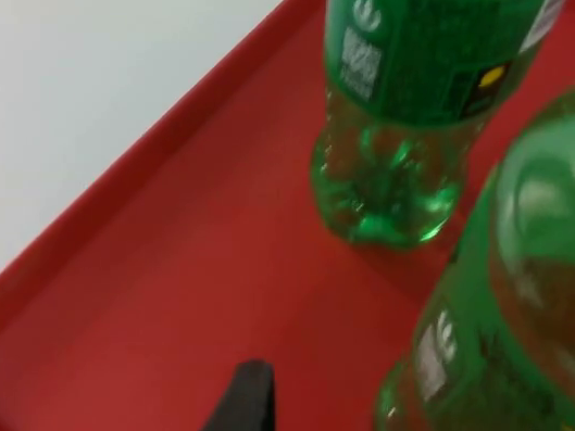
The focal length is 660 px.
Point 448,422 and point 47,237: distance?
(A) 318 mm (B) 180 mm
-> B
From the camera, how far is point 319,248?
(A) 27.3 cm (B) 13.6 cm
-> A
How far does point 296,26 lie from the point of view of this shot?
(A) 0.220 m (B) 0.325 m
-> B
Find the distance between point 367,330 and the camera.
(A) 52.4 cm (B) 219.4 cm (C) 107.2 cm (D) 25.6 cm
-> D
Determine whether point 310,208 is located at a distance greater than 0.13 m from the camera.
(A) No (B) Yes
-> B
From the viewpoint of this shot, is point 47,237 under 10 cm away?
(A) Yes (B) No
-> B
